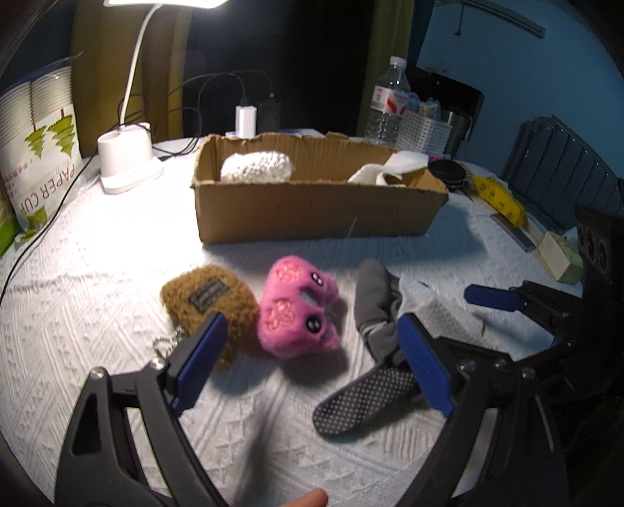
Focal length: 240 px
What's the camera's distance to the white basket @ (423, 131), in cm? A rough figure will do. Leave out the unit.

45

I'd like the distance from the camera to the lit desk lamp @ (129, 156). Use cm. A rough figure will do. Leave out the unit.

26

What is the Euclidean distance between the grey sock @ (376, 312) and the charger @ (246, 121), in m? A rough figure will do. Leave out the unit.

0.35

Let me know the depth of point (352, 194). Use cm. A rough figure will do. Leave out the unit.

20

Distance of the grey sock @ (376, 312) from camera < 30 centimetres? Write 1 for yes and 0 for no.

1

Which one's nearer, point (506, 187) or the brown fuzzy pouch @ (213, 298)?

brown fuzzy pouch @ (213, 298)

